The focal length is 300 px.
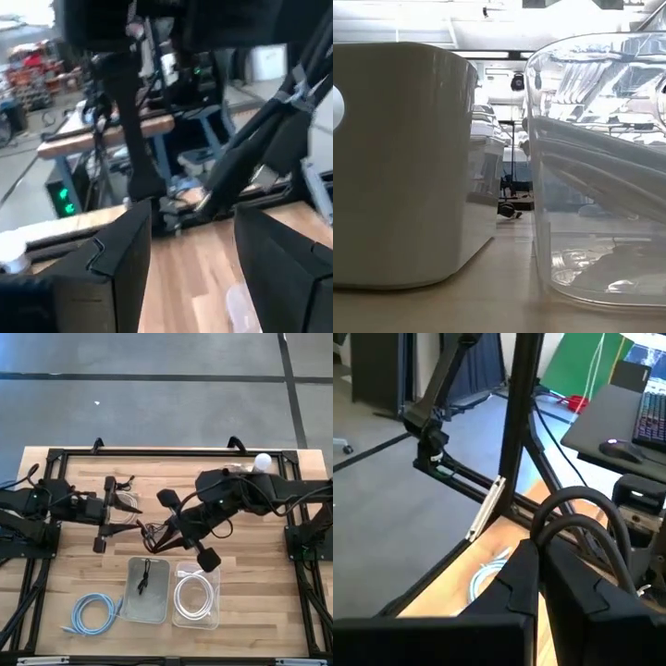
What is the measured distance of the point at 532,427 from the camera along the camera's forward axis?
55.9cm

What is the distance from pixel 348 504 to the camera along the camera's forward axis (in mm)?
1913

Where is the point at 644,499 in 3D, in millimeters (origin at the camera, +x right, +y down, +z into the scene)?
(108, 0, 217)

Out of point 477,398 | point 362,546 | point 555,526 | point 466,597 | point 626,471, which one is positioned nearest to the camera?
point 555,526

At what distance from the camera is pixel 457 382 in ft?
9.952

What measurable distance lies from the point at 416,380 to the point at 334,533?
1.791 m

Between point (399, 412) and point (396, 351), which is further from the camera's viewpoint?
point (399, 412)

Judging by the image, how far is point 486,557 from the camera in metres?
0.621

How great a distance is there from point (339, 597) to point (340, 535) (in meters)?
0.409

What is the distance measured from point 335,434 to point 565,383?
2.376 meters

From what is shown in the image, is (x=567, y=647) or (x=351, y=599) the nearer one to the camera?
(x=567, y=647)

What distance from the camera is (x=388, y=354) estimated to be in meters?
2.604

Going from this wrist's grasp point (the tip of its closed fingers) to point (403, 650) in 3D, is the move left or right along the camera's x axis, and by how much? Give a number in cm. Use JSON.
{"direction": "left", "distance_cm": 2.7}

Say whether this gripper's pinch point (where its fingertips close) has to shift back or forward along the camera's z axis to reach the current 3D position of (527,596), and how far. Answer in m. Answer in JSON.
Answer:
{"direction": "back", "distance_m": 0.044}

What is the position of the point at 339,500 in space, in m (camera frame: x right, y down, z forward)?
(-0.999, 0.008, 1.927)

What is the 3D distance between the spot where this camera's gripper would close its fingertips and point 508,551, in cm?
53.0

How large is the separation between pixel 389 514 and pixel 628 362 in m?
2.738

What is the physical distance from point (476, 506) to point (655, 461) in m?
1.327

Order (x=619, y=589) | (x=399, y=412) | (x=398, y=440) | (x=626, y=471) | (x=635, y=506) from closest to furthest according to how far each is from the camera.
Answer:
(x=619, y=589)
(x=635, y=506)
(x=626, y=471)
(x=398, y=440)
(x=399, y=412)

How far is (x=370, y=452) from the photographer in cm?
236.6

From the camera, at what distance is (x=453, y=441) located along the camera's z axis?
2.623 meters

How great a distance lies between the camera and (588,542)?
549 millimetres

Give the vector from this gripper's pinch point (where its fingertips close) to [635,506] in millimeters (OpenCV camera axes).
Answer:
(87, -13, 113)

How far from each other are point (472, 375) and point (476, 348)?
260 mm

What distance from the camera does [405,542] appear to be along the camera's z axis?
1725mm

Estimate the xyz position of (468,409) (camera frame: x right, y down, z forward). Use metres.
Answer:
(-0.321, -0.951, 3.180)

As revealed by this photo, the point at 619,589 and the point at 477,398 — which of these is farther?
the point at 477,398
